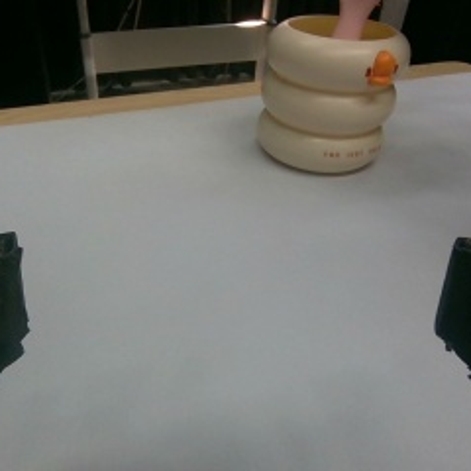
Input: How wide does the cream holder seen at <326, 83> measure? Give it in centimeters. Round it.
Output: 9 centimeters.
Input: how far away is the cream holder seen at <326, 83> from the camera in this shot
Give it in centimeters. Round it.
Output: 29 centimeters.
